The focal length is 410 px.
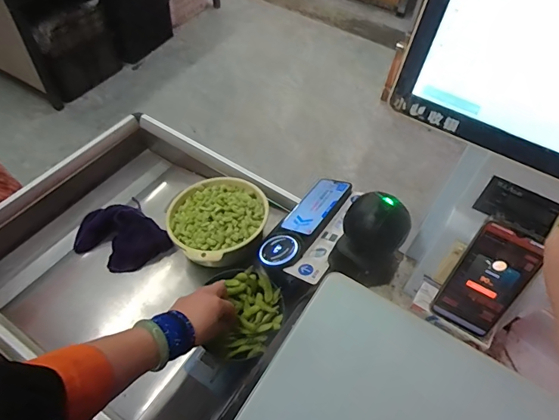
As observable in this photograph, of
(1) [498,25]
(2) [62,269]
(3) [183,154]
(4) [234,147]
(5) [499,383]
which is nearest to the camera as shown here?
(1) [498,25]

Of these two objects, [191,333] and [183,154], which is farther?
[183,154]

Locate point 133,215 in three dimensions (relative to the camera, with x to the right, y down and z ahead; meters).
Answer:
(-0.300, 0.010, 0.850)

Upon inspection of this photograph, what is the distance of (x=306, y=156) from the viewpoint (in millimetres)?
2251

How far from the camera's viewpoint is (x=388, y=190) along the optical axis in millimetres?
2335

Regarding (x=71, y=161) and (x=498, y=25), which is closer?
(x=498, y=25)

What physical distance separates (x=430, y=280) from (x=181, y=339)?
0.355 m

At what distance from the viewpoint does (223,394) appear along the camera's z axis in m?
0.649

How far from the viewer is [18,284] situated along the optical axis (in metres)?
0.840

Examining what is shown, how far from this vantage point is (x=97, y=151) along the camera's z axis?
3.130 feet

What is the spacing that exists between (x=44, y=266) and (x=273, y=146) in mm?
1568

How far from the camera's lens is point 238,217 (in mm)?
792

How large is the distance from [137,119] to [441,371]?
856mm

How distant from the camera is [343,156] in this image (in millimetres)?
2340

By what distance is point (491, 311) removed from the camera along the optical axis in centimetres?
50.9

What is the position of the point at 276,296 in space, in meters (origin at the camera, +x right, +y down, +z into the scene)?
(-0.006, 0.146, 0.696)

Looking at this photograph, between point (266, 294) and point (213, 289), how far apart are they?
4.02 inches

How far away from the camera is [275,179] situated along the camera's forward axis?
213.1cm

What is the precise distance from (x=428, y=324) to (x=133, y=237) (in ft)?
1.916

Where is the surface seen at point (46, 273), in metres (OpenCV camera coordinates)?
(-0.487, 0.132, 0.861)

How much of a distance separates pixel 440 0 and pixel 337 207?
459 mm

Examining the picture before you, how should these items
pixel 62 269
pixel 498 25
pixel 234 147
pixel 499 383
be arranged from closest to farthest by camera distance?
pixel 498 25, pixel 499 383, pixel 62 269, pixel 234 147

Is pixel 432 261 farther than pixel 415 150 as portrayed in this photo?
No
